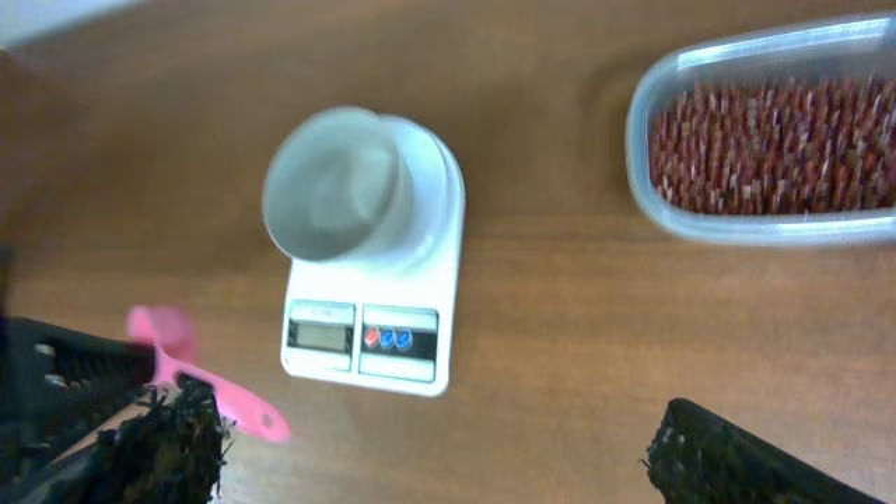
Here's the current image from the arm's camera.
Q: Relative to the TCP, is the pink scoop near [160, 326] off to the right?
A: no
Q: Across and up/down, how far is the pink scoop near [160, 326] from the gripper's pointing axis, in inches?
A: The gripper should go 6.2 in left and 2.8 in down.
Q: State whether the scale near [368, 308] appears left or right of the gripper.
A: Left.
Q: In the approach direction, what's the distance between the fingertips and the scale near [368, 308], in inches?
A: 9.5 in or so.
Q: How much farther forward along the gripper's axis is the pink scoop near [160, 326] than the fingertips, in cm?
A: It's 13.8 cm.
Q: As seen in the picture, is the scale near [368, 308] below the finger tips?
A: No.
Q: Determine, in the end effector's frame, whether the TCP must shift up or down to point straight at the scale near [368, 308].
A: In the gripper frame, pointing straight at the scale near [368, 308] requires the gripper to move down.
